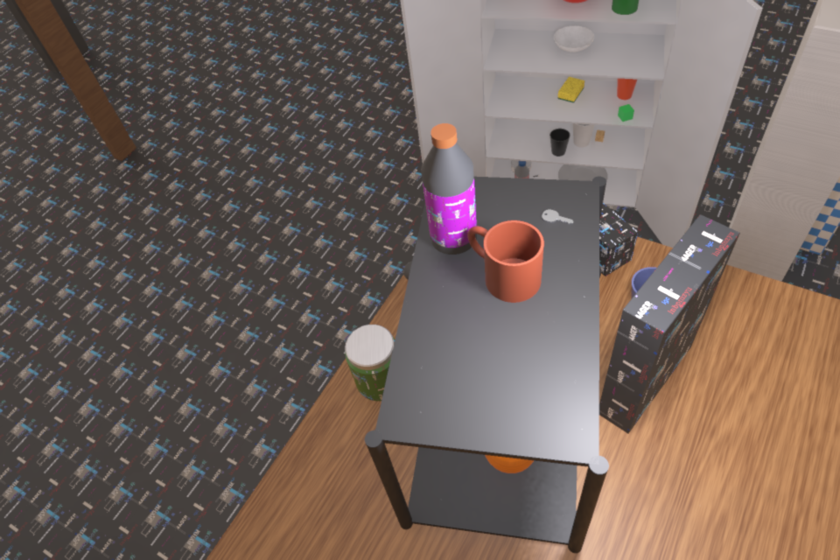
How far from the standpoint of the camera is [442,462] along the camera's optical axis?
3.339 feet

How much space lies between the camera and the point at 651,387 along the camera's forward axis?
3.132ft

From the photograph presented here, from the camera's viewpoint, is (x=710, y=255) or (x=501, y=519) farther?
(x=501, y=519)

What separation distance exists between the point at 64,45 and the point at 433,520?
100.55 inches

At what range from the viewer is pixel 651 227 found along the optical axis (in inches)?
96.69

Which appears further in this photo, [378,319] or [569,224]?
[378,319]

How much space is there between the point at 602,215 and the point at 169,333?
1.778 metres

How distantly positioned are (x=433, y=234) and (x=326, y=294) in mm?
1615

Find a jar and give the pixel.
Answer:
(369, 359)

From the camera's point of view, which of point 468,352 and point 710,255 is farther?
point 710,255

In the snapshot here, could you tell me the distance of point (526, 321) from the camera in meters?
0.808

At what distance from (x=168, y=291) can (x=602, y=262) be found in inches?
73.83

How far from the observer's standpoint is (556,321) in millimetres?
803

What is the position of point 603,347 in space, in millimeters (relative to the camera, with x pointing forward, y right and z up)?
(1122, 317, -117)

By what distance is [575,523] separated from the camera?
0.838 meters

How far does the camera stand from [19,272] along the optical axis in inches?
105.36

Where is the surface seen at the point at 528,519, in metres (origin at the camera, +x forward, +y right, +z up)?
(0.952, 0.158, -0.351)

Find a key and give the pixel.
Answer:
(554,217)

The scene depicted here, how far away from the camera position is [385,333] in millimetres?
1044
